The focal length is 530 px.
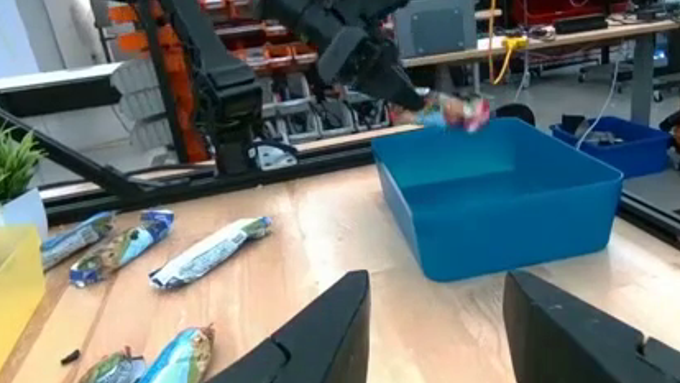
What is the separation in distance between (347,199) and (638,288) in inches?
13.97

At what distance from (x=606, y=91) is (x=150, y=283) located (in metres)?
3.572

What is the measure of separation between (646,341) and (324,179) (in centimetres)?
68.4

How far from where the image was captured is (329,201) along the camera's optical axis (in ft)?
2.211

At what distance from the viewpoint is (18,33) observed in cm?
427.6

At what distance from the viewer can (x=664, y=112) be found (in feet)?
10.089

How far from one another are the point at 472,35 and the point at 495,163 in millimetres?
1784

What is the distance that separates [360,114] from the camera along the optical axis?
2275mm

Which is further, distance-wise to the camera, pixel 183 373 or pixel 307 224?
pixel 307 224

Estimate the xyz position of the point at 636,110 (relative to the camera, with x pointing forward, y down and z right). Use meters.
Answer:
(2.857, -0.451, 1.659)

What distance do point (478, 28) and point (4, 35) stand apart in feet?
12.010

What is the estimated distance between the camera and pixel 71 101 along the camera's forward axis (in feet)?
12.211

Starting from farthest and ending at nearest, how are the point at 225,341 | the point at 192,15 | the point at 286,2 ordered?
the point at 192,15, the point at 286,2, the point at 225,341

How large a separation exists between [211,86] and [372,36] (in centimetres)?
24.9

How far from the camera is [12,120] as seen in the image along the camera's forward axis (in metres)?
0.674

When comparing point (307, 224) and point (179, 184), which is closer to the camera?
point (307, 224)

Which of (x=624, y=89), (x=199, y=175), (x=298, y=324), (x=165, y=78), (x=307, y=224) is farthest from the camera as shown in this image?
(x=624, y=89)

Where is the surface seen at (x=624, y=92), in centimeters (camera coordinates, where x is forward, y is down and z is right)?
(331.1, -63.8, 184.4)

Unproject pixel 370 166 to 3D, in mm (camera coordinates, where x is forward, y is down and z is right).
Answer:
(775, -35, 46)

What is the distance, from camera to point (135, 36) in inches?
96.90

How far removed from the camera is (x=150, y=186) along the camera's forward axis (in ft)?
2.476

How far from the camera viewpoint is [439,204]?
0.609 meters

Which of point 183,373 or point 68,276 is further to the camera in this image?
point 68,276
